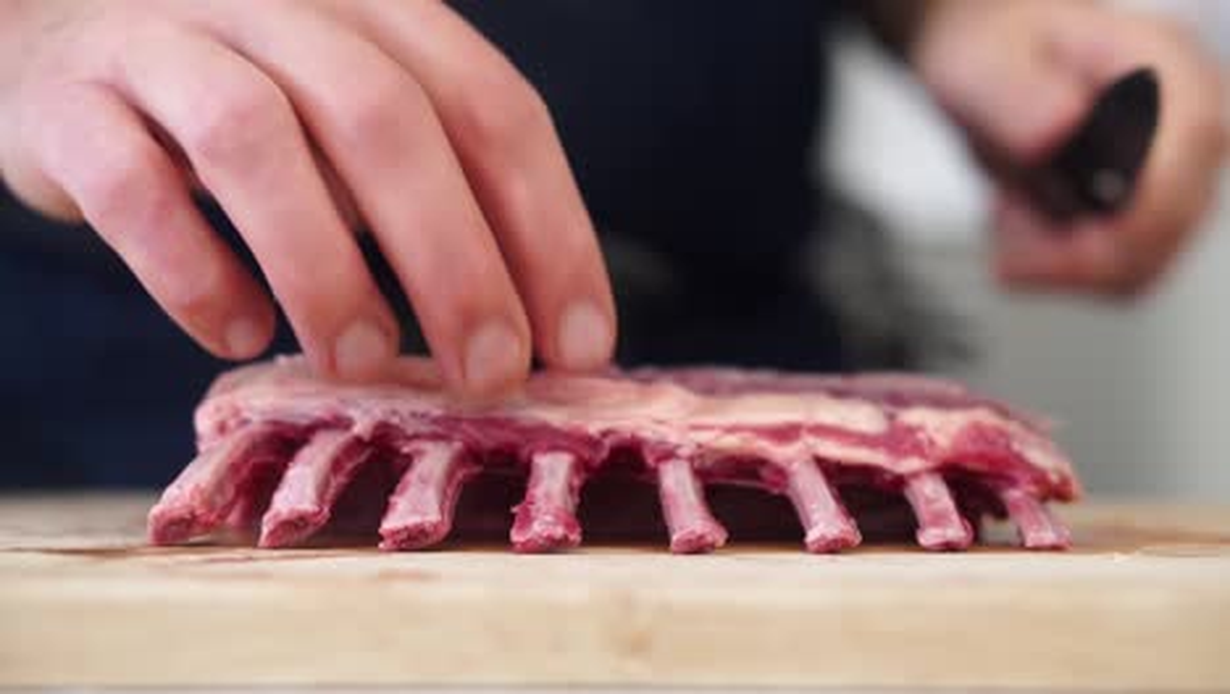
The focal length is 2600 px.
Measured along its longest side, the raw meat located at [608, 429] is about seven inches.
